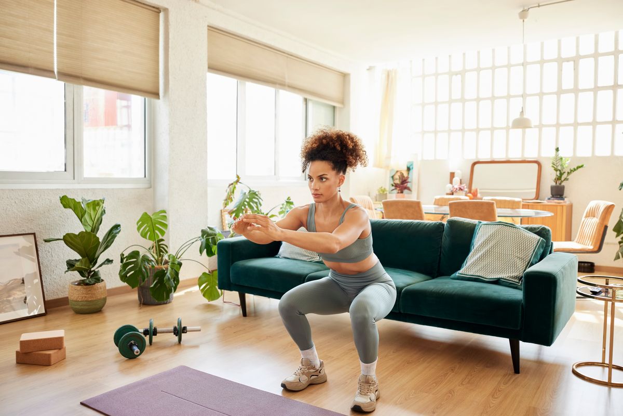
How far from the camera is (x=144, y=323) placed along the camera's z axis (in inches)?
143

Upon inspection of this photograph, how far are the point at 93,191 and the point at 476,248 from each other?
3.25 meters

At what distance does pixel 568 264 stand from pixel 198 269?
353 centimetres

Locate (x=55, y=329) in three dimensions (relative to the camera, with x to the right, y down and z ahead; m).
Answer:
(-1.81, 0.86, 3.43)

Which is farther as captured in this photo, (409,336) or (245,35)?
(245,35)

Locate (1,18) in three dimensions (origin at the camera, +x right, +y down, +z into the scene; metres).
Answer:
(-2.25, -1.37, 3.52)

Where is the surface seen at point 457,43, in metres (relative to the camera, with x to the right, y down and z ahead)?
(1.93, -2.17, 6.41)

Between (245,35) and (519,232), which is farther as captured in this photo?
(245,35)

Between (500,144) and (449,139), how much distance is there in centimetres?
75

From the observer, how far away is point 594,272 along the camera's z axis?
20.1ft

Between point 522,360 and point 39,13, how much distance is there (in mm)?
4239

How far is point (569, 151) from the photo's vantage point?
256 inches

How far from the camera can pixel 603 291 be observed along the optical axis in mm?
2512

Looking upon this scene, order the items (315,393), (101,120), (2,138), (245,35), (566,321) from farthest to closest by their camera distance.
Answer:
(245,35)
(101,120)
(2,138)
(566,321)
(315,393)

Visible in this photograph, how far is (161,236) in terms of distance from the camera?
15.1 ft

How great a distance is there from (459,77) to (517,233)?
15.7ft

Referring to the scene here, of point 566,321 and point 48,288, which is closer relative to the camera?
point 566,321

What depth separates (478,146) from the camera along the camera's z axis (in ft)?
23.8

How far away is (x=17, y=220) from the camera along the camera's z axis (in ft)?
12.5

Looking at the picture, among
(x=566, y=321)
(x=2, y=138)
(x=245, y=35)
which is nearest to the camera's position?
(x=566, y=321)

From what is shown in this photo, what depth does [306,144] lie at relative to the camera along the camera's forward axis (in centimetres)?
242

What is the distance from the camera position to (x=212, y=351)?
3002 mm

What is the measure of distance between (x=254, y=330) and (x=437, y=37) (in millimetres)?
4545
